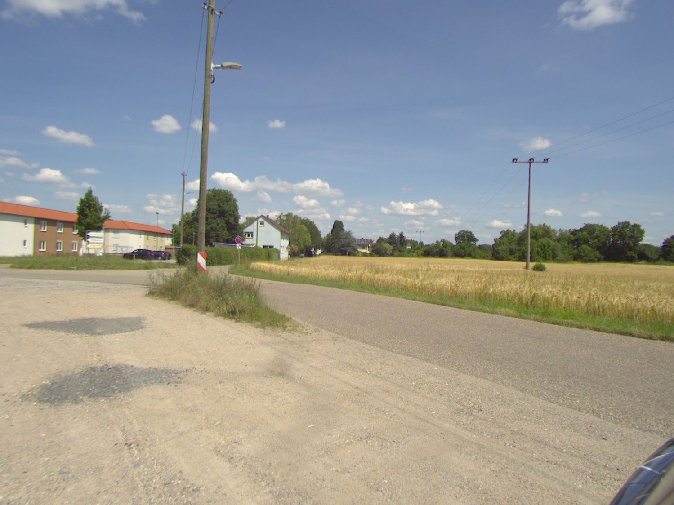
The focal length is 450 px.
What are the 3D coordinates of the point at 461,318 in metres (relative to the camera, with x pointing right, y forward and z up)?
(2.54, 9.51, -1.31)

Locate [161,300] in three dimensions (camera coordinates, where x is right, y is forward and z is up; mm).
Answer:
(-4601, 11328, -1227)

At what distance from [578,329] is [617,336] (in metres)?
0.69

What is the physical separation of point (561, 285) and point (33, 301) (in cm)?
1464

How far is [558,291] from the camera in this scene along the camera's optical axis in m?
11.7

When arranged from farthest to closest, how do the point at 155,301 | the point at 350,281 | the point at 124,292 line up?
the point at 350,281, the point at 124,292, the point at 155,301

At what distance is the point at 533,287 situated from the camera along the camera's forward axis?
480 inches

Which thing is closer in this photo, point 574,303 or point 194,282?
point 194,282

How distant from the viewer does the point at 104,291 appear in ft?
45.2

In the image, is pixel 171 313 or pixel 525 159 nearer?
pixel 171 313

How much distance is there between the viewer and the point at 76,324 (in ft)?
25.6

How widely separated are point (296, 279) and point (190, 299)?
1035 centimetres

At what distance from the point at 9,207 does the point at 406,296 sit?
63.4 meters

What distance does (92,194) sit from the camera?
36.7 m

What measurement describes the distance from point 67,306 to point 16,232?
58.6m

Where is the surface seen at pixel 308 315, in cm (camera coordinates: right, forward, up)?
(-62, 953, -130)

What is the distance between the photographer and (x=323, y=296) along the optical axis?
12.6 m

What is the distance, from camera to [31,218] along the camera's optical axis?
58.7m

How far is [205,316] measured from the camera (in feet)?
30.0

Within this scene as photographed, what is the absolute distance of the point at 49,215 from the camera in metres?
63.4

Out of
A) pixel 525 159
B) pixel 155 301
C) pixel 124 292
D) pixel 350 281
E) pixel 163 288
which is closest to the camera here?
pixel 155 301

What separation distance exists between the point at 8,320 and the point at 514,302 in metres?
12.1

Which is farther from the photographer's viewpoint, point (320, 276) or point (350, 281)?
point (320, 276)
